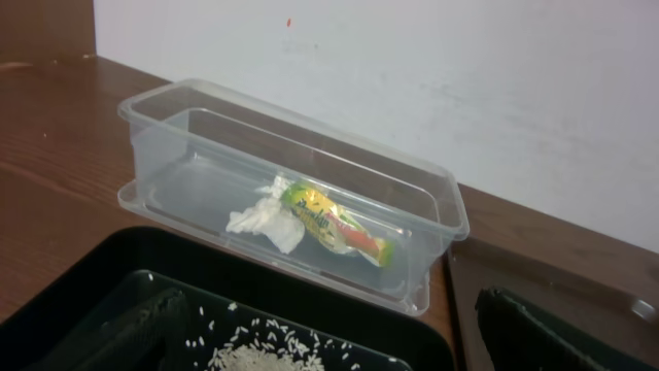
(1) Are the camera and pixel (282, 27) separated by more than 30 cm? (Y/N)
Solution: Y
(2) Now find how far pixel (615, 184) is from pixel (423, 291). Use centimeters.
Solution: approx 47 cm
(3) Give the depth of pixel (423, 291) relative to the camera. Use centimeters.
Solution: The depth is 34 cm.
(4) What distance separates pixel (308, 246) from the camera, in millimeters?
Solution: Estimated at 318 mm.
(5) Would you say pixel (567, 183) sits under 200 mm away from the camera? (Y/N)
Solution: N
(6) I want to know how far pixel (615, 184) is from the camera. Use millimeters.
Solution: Close to 576 mm.
